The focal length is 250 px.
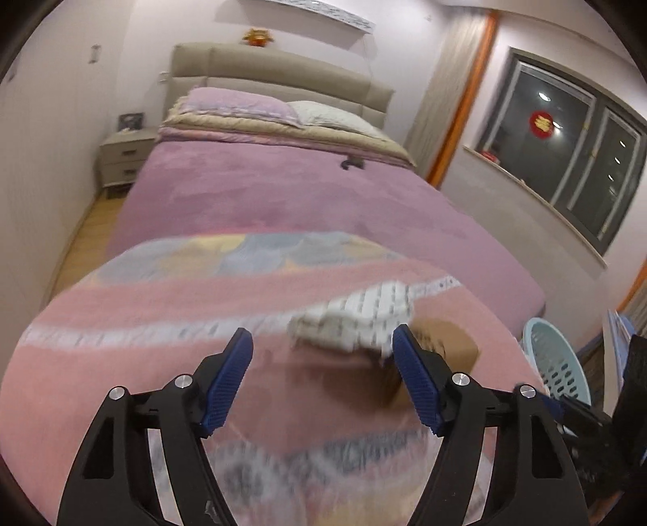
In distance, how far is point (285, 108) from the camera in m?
1.255

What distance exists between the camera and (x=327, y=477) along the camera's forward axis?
110 mm

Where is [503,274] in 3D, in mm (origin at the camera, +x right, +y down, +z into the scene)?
(759, 30, 856)

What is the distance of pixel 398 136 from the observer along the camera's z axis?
7.604ft

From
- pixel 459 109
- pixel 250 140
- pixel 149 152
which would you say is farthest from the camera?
pixel 459 109

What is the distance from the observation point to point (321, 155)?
4.112ft

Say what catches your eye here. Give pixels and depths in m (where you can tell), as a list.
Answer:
- window [565, 153]
- bag [453, 342]: 0.160 m
- wrapper [360, 316]: 0.151 m

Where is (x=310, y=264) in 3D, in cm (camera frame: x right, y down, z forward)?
(-1.3, -0.4, 24.6)

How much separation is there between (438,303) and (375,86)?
2232mm

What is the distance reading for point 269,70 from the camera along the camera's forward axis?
1338 mm

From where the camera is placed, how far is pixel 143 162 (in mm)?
1260

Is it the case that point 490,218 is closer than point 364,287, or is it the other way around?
point 364,287

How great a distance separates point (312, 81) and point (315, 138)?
71.8 centimetres

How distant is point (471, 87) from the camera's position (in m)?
1.512

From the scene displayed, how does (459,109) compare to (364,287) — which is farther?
(459,109)

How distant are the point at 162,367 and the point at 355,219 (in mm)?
714

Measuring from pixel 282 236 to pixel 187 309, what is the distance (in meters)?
0.134

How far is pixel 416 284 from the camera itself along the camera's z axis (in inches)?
10.26
